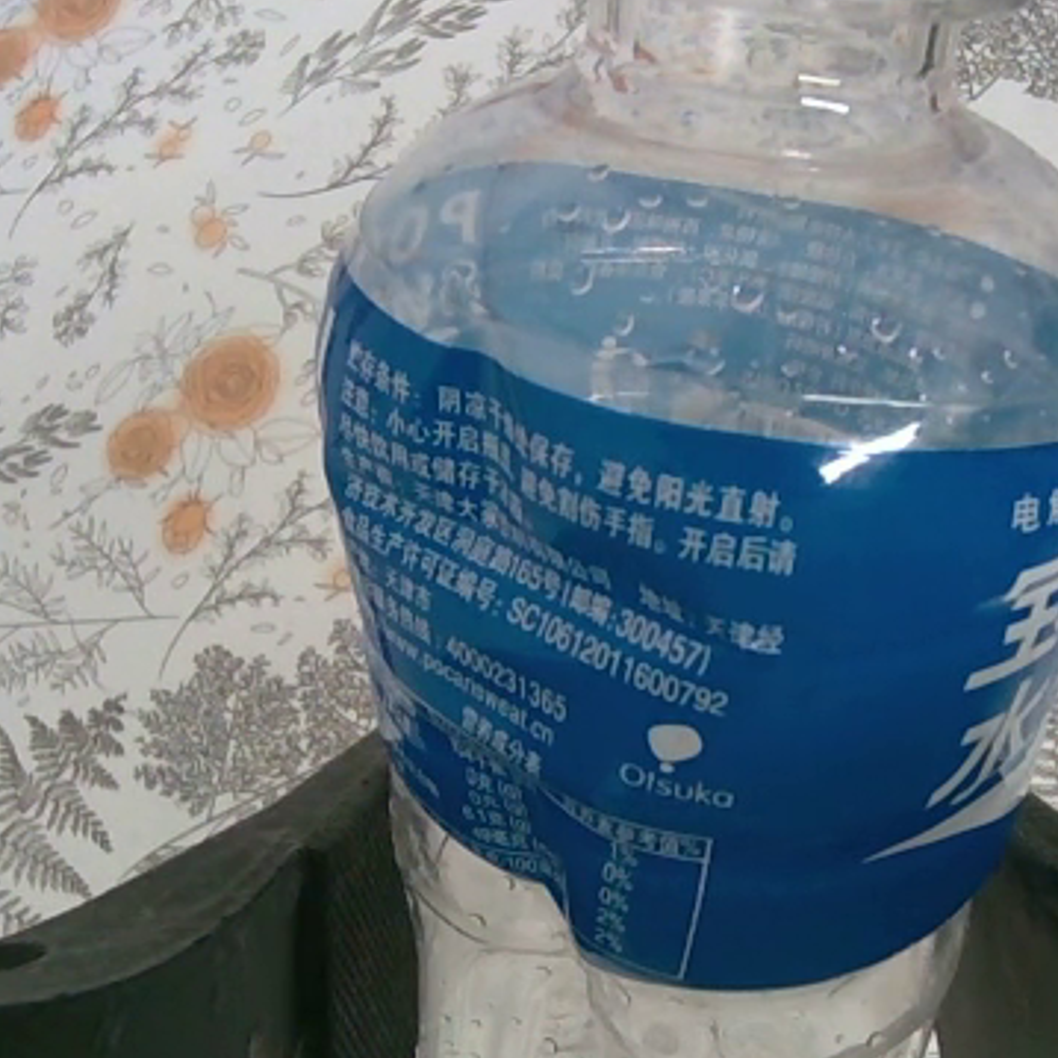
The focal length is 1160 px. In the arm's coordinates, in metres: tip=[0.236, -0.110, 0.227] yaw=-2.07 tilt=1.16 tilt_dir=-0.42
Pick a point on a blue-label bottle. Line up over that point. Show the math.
Blue-label bottle: at (738, 623)
Where the gripper would land: (673, 743)
Error right in the picture: about 0.018 m
Error up in the picture: about -0.004 m
Picture right, in the arm's axes = (cos(yaw), sin(yaw)) = (cos(-2.07), sin(-2.07)) = (-0.479, -0.878)
Picture up, in the arm's axes = (-sin(yaw), cos(yaw)) = (0.878, -0.479)
Move = error right * picture right + error up * picture up = 0.018 * (-0.479, -0.878) + (-0.004) * (0.878, -0.479) = (-0.012, -0.014) m
Target = tip + move = (0.236, -0.110) + (-0.012, -0.014) = (0.224, -0.124) m
Length of the move = sqrt((-0.012)^2 + (-0.014)^2) = 0.018 m
Lined up to begin with (within 0.02 m)? 0.018 < 0.02, so yes
